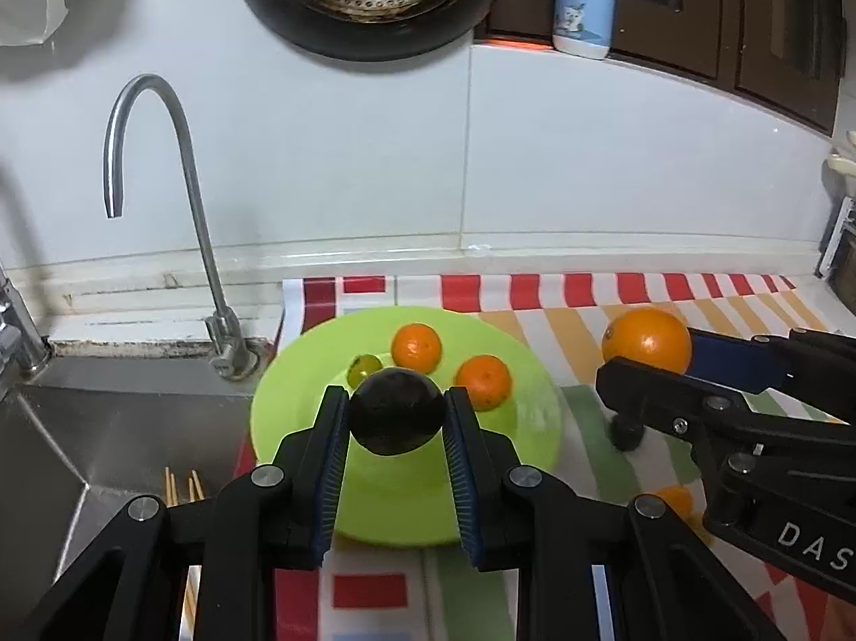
Judging by depth from the camera, is the green plate at pixel (x=394, y=501) farther or closer than the dark round fruit at pixel (x=398, y=408)?
1) farther 2) closer
1
Is the dark round fruit at pixel (x=398, y=408) too wide to grasp if the fingers open to 5cm?
1) No 2) Yes
1
